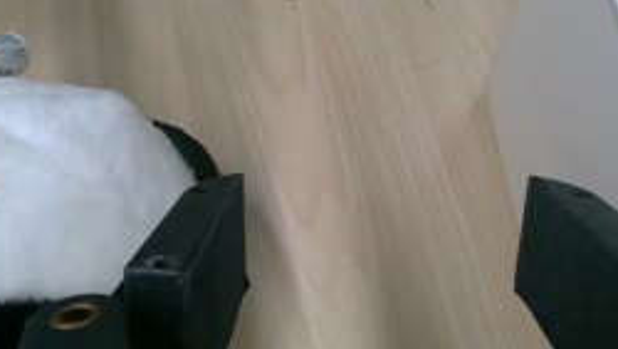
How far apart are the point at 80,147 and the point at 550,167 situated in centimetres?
17.6

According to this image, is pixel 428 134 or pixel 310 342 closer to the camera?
pixel 310 342

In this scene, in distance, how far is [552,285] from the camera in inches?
3.47

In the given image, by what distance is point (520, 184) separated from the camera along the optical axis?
0.255 meters

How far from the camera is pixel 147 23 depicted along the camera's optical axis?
1.104 feet

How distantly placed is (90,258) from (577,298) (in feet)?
0.454

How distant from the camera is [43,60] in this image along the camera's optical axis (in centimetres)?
33.0

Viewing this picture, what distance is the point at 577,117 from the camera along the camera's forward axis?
7.35 inches

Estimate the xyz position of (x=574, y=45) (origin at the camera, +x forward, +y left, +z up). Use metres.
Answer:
(0.182, -0.092, 0.045)

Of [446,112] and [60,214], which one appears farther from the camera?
[446,112]

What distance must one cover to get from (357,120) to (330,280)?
92mm

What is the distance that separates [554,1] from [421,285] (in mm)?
143

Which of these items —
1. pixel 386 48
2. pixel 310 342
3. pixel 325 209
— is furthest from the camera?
pixel 386 48

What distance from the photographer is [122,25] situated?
337 millimetres

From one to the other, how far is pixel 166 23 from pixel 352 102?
0.128m

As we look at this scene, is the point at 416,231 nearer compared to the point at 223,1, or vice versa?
the point at 416,231

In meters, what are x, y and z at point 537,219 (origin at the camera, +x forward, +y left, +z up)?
(0.093, -0.040, -0.008)

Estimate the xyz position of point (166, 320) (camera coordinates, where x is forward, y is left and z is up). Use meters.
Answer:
(0.070, 0.018, -0.019)

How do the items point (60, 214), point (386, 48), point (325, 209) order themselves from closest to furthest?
point (60, 214), point (325, 209), point (386, 48)

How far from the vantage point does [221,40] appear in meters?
0.329

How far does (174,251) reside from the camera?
7.5cm

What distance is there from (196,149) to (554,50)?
15.0 centimetres

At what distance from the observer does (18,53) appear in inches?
8.07
